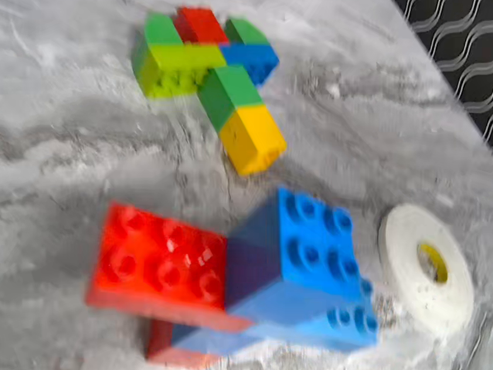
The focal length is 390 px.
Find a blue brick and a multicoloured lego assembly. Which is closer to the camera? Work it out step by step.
Blue brick: pixel (292, 262), depth ≈ 12.5 cm
Multicoloured lego assembly: pixel (198, 57), depth ≈ 30.3 cm
Comparison: 12.5 < 30.3
Answer: blue brick
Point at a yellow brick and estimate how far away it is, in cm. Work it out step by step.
Position in the image: (253, 141)
Edge pixels: (226, 152), (276, 125)
Size in pixels = √((276 - 226)² + (152 - 125)²) = 57 px
Real size ≈ 4.4 cm
Distance = focal length · real size / size in pixels = 390 · 4.4 / 57 = 30.1 cm
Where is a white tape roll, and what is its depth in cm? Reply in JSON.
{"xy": [421, 253], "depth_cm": 39.4}
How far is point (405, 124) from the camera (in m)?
0.498
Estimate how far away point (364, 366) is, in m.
0.298
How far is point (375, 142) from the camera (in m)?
0.444
